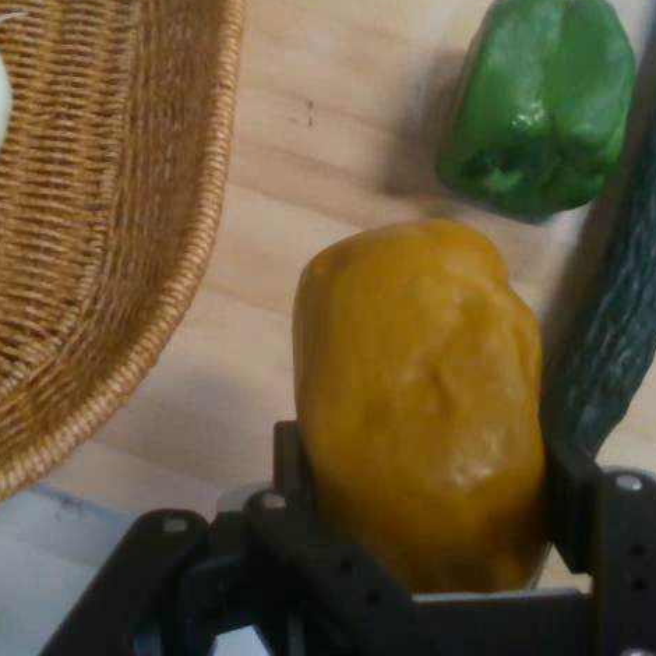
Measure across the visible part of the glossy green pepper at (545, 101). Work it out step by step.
True size: about 6.1 cm
Endpoints: (462, 77), (625, 125)
Size in the image = sqrt((625 - 462)^2 + (125 - 77)^2) = 170 px
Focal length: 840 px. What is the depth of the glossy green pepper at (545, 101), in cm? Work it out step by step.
Distance from the camera = focal length * true size / size in the image = 840 * 6.1 / 170 = 30.1 cm
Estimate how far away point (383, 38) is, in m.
0.380
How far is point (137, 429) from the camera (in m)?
0.321
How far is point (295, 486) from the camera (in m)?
0.150
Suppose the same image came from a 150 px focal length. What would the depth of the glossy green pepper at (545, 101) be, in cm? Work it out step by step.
Distance from the camera = focal length * true size / size in the image = 150 * 6.1 / 170 = 5.4 cm
